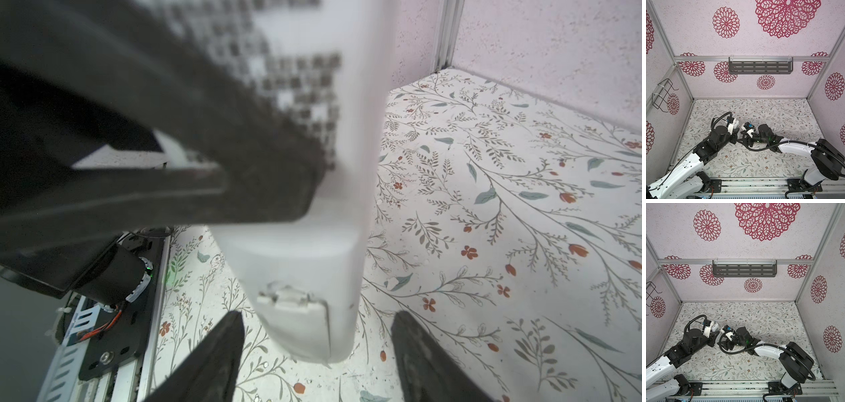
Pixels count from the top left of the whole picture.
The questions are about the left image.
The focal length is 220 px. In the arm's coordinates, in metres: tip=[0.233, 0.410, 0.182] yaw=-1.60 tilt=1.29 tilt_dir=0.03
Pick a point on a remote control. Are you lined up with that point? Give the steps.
Remote control: pixel (298, 265)
Where the gripper would land if lowered straight down: (316, 323)
Error right in the image ~ 0.005 m (as if seen from straight overhead; perspective puts the point's pixel left of the landing spot)
Error up in the image ~ -0.001 m
Image right, in the arm's axes = (cos(yaw), sin(yaw)) = (cos(-1.60), sin(-1.60)) = (-0.029, -1.000)
Image up, in the arm's axes = (-sin(yaw), cos(yaw)) = (1.000, -0.029)
Move = error right * image right + error up * image up = 0.005 * (-0.029, -1.000) + (-0.001) * (1.000, -0.029) = (-0.001, -0.005) m
New position = tip + move = (0.233, 0.410) + (-0.001, -0.005) = (0.232, 0.405) m
Distance to move = sqrt((-0.001)**2 + (-0.005)**2) = 0.005 m
Lined up (within 0.02 m)? 0.005 < 0.02, so yes
